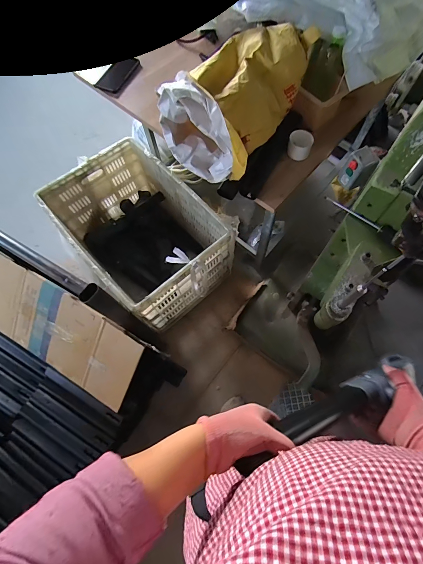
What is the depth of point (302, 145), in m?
0.78
